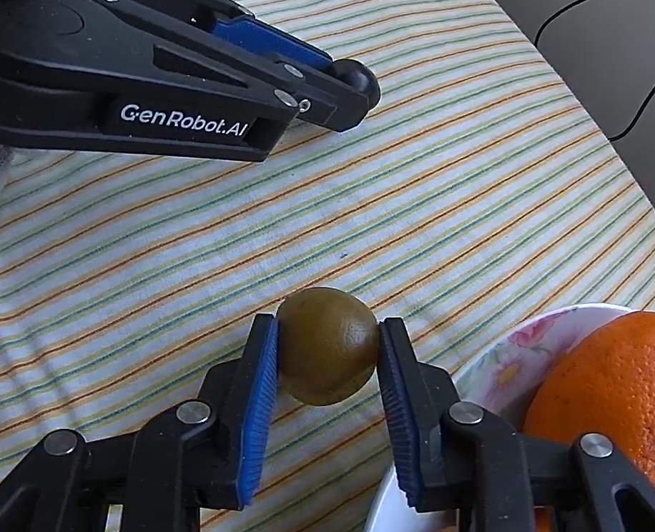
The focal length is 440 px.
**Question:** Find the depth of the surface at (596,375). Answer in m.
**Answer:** 0.104 metres

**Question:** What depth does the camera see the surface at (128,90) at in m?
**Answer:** 0.069 metres

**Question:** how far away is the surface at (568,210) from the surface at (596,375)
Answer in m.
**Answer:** 0.113 metres

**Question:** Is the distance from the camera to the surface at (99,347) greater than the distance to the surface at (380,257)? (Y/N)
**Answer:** N

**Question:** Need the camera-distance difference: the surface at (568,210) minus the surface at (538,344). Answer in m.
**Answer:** 0.057 metres

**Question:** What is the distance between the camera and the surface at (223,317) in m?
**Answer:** 0.147 metres

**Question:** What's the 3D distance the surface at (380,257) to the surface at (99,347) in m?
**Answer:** 0.107 metres

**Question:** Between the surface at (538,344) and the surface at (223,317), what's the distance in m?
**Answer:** 0.107 metres

